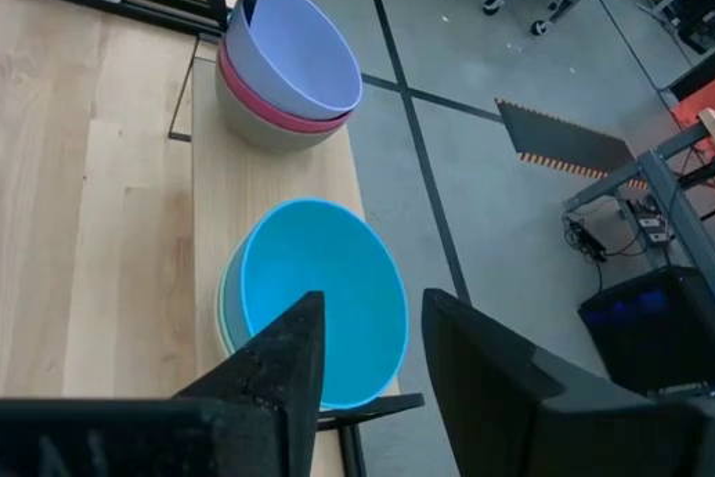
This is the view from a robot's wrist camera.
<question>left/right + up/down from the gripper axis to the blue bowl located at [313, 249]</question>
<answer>2.2 cm to the left, then 8.7 cm down</answer>
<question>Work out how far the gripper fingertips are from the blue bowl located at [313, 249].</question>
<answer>roughly 26.0 cm</answer>
